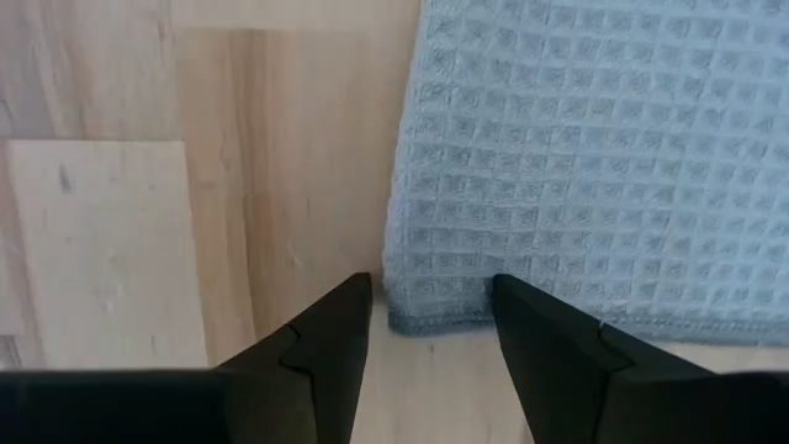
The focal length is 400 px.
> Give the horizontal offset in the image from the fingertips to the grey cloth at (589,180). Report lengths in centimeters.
4.0 cm right.
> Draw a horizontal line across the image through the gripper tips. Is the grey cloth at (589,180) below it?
No.
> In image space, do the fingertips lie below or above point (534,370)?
Above.
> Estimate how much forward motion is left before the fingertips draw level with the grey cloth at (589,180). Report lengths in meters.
Approx. 0.005 m.
